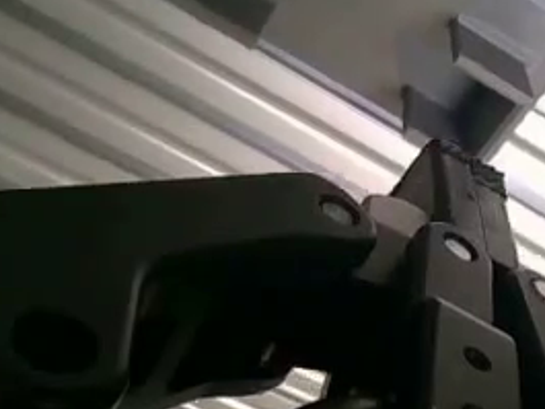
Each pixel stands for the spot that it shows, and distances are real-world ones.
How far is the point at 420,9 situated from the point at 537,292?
21.1cm

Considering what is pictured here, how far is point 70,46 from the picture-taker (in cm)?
34.4

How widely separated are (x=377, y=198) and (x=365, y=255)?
0.085 feet

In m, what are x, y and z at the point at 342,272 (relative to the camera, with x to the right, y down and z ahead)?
(0.009, 0.009, 0.106)

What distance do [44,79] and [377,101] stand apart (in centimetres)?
13.6

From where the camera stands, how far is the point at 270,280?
101mm

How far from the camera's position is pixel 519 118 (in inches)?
11.04

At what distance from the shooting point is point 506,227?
5.40 inches

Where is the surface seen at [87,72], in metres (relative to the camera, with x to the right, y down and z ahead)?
(-0.073, -0.053, 0.348)

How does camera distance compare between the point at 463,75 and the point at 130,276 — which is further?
the point at 463,75

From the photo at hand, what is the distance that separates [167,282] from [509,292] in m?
0.051

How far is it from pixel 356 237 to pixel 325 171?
250mm

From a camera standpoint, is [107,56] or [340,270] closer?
[340,270]

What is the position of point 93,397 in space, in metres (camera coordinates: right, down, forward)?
(-0.015, 0.016, 0.071)

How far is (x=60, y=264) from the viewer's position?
0.083 m

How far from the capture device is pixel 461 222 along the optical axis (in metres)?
0.130

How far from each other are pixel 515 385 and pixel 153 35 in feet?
0.897

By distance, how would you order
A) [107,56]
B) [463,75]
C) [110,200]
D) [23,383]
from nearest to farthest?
1. [23,383]
2. [110,200]
3. [463,75]
4. [107,56]

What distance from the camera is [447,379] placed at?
8.3cm

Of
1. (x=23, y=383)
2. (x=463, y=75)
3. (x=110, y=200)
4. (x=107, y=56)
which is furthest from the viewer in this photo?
(x=107, y=56)

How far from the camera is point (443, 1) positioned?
0.302 metres

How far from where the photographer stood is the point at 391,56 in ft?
1.041
